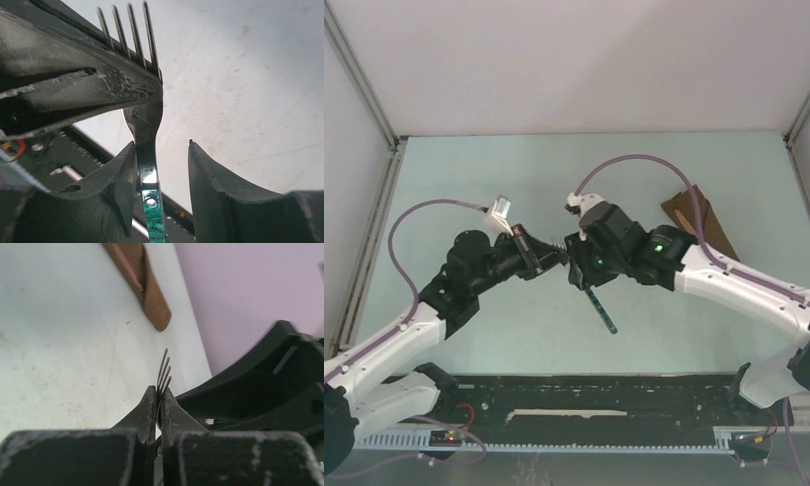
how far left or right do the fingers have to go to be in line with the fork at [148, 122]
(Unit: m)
0.008m to the left.

